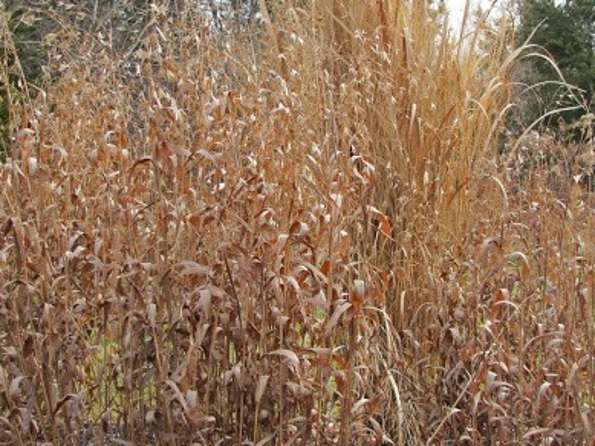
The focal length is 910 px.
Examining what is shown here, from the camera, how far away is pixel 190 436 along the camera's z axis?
1778 millimetres

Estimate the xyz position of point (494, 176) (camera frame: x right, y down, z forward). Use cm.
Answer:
(64, -15, 294)

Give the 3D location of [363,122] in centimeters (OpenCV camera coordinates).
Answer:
(24, -37, 339)

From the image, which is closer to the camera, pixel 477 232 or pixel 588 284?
pixel 588 284

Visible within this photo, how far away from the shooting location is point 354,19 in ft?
13.2

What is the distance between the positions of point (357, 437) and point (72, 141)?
1.41 m

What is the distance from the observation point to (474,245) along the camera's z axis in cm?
295

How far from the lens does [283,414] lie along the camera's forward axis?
1865mm

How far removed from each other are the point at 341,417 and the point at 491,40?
8.82 ft

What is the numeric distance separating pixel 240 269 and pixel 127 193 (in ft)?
1.31

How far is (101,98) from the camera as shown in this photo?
310cm

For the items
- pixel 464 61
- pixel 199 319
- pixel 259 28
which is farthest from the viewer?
pixel 259 28

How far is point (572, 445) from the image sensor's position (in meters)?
2.08

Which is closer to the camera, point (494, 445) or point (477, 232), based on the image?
point (494, 445)

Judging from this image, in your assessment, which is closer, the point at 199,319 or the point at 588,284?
the point at 199,319

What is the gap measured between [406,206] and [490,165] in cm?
36

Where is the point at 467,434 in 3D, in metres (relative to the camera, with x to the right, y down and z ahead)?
(0.45, 0.56, 2.40)

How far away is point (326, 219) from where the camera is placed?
208 cm

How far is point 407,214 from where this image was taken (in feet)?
11.6

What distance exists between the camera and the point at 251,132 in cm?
239

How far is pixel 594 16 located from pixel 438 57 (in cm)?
1261

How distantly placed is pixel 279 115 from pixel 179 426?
0.91 metres

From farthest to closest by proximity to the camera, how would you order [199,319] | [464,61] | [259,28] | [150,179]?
[259,28]
[464,61]
[150,179]
[199,319]
